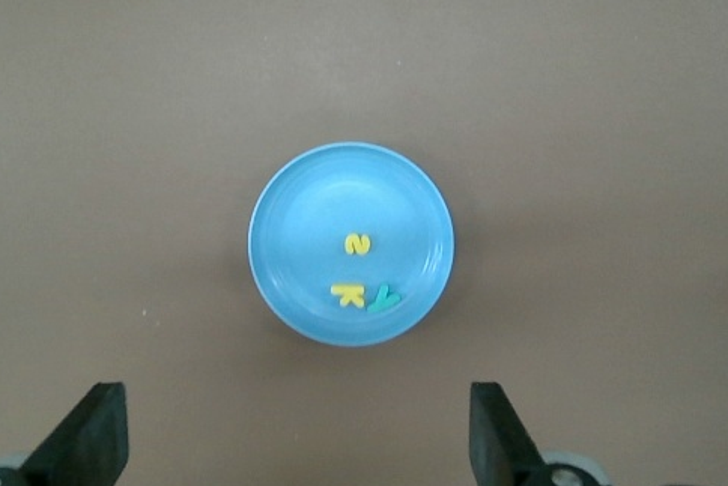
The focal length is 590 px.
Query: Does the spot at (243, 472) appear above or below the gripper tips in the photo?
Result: below
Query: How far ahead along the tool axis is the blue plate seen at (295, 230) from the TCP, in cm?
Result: 41.2 centimetres
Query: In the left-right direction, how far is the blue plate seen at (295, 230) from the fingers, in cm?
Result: 3.2 centimetres to the left
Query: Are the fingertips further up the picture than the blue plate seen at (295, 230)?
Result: no
